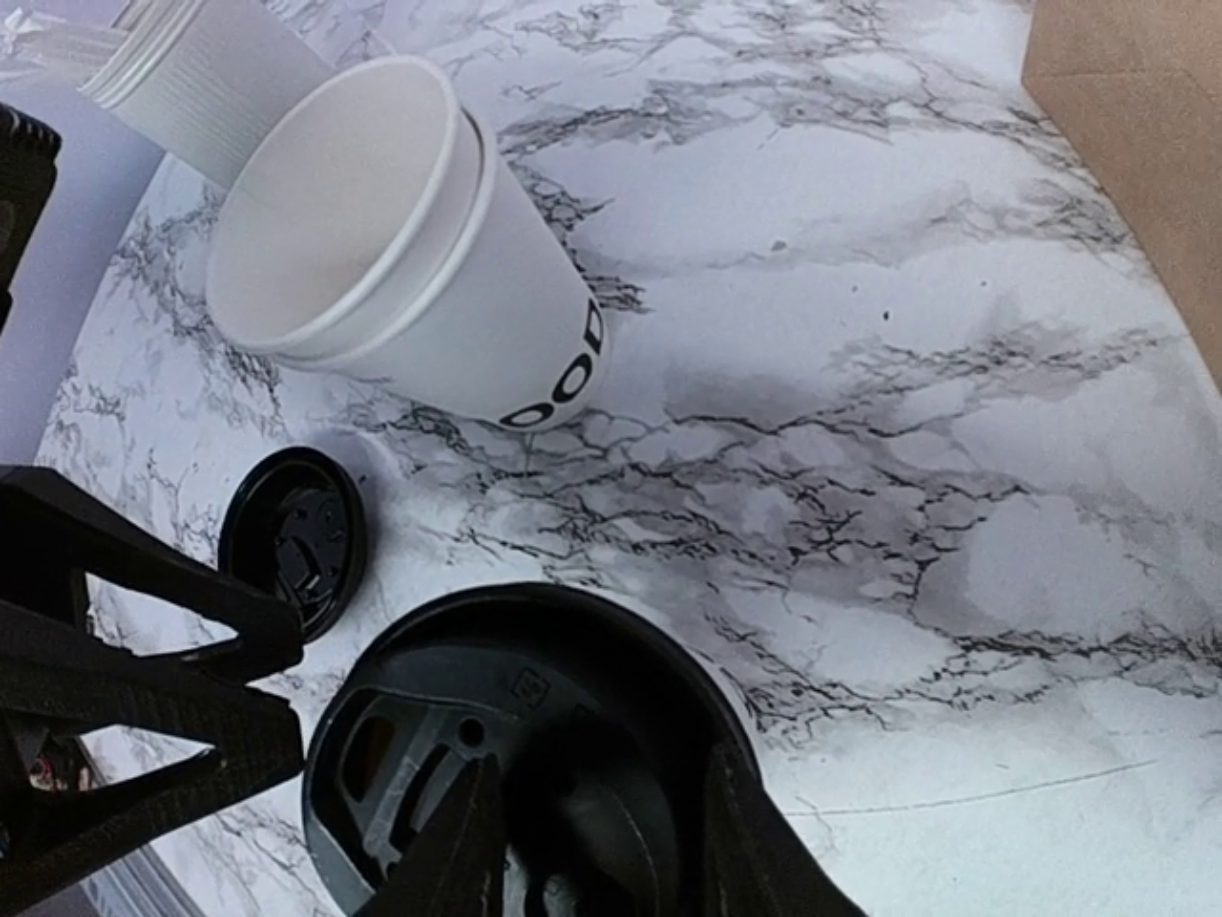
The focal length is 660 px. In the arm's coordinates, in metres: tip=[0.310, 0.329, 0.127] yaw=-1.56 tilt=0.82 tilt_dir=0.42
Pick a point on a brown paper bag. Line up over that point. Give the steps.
Brown paper bag: at (1096, 52)
Spot straight below the gripper: (602, 786)
Error right in the image ≈ 0.156 m
Error up in the image ≈ 0.192 m
Image right, in the arm's axes = (cos(yaw), sin(yaw)) = (cos(-1.56), sin(-1.56)) = (0.011, -1.000)
Image up, in the arm's axes = (-sin(yaw), cos(yaw)) = (1.000, 0.011)
Move = error right × image right + error up × image up = 0.156 × (0.011, -1.000) + 0.192 × (1.000, 0.011) = (0.194, -0.154) m
New position = tip + move = (0.310, 0.329) + (0.194, -0.154) = (0.504, 0.175) m
Distance to move = √(0.194² + (-0.154)²) = 0.248 m
Lined up before the move (within 0.02 m)? 0.248 ≥ 0.02, so no
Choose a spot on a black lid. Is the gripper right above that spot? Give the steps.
Black lid: at (294, 539)
Spot straight below the gripper: (602, 786)
Error right in the image ≈ -0.198 m
Error up in the image ≈ 0.066 m
Image right, in the arm's axes = (cos(yaw), sin(yaw)) = (cos(-1.56), sin(-1.56)) = (0.011, -1.000)
Image up, in the arm's axes = (-sin(yaw), cos(yaw)) = (1.000, 0.011)
Move = error right × image right + error up × image up = -0.198 × (0.011, -1.000) + 0.066 × (1.000, 0.011) = (0.064, 0.199) m
New position = tip + move = (0.310, 0.329) + (0.064, 0.199) = (0.374, 0.528) m
Distance to move = √(0.064² + 0.199²) = 0.209 m
Lined up (within 0.02 m)? 0.209 ≥ 0.02, so no
